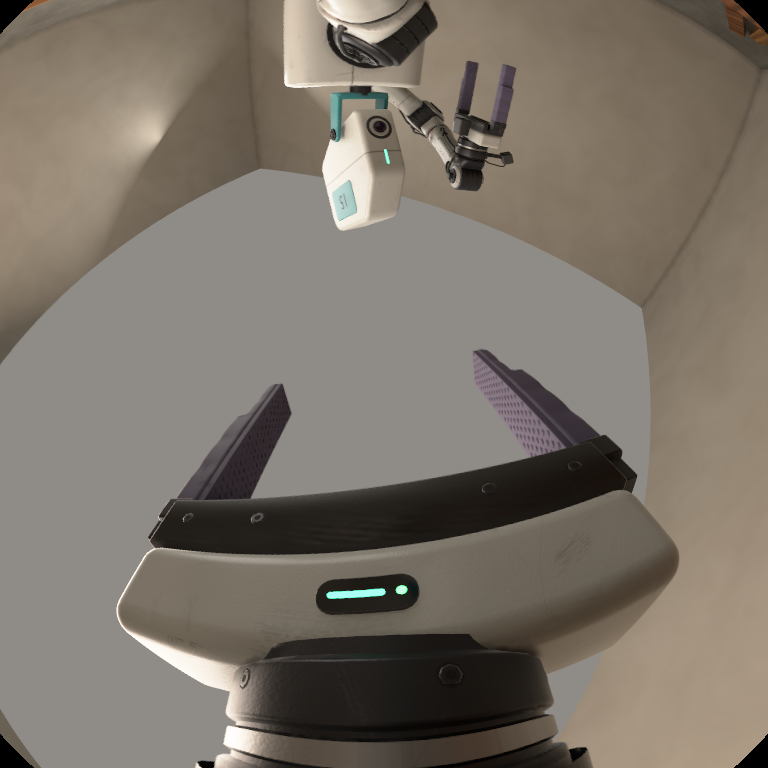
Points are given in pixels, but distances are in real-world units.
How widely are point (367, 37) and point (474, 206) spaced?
256.7 cm

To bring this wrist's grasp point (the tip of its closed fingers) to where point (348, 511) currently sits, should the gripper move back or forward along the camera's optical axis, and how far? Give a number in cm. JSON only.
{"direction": "back", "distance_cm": 13.8}

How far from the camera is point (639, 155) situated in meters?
1.214

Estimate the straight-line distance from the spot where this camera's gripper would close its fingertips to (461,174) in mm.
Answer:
566

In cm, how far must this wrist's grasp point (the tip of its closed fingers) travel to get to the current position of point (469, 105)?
67.1

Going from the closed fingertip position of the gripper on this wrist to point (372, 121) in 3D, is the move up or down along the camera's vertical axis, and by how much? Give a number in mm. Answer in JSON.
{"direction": "up", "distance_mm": 448}

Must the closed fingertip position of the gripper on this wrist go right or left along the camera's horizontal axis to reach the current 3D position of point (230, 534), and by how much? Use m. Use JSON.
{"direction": "left", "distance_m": 0.035}

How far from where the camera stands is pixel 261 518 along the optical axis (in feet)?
0.232

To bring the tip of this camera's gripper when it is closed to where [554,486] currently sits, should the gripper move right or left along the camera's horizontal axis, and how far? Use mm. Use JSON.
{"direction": "right", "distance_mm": 44}

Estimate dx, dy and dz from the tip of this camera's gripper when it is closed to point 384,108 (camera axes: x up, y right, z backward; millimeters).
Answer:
(522, 4, -224)

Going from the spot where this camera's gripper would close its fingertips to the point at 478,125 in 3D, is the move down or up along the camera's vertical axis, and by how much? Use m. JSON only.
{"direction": "up", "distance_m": 0.481}

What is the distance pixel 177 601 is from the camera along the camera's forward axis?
0.148 feet

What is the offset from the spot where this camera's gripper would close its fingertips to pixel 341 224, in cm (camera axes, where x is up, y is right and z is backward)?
(35.8, -9.2, -42.9)

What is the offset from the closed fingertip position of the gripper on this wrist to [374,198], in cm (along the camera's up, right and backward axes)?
(32.9, -1.4, -28.2)

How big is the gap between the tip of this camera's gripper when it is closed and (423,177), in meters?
2.803

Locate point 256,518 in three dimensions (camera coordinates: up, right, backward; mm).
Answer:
(-35, -33, -71)

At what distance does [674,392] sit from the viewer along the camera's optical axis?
1216 mm

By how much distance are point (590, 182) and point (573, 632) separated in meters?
2.630

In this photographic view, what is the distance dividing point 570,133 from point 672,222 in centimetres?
99.1

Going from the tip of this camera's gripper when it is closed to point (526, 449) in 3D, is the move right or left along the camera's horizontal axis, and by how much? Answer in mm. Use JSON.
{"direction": "right", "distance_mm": 68}
